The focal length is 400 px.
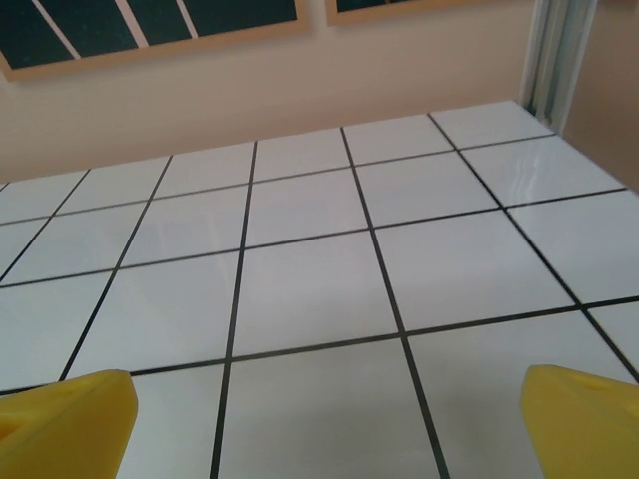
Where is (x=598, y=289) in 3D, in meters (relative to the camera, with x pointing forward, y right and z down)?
(0.226, 0.162, 0.027)

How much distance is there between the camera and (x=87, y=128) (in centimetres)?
45.5

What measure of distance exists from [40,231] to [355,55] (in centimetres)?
36.5

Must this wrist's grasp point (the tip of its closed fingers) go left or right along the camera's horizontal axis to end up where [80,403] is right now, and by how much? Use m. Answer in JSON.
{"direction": "left", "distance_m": 0.047}

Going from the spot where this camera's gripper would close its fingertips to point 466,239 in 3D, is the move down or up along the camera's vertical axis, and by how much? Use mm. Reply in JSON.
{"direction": "up", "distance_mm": 37}

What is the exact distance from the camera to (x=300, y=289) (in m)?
0.260

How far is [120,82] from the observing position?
0.429m

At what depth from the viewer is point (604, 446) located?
0.222ft

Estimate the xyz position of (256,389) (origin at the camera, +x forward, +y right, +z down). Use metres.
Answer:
(0.207, -0.033, 0.077)

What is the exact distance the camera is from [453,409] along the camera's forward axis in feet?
0.604

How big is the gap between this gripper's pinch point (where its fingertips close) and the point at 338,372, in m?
0.120

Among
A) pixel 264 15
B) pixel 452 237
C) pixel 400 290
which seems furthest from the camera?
pixel 264 15

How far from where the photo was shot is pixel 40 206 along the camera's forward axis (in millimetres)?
405

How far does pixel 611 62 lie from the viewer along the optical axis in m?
0.369

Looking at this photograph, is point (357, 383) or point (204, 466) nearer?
point (204, 466)

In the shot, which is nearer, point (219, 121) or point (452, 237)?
point (452, 237)

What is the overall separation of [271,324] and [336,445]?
8.3cm

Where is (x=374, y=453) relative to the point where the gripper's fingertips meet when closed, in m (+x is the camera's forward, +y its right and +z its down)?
(0.080, 0.023, 0.059)

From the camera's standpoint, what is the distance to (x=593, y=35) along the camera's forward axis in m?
0.386

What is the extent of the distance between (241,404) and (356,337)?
0.072 meters

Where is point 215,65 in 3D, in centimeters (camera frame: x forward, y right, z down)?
(42.6, -11.3, -19.4)

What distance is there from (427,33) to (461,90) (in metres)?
0.077

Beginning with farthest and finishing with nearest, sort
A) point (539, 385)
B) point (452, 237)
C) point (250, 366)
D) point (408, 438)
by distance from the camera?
point (452, 237) > point (250, 366) > point (408, 438) > point (539, 385)

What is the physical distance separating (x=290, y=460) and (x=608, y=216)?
26.5 cm

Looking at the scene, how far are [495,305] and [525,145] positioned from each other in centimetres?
21.0

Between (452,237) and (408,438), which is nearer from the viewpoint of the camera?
(408,438)

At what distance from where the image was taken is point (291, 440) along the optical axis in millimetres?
183
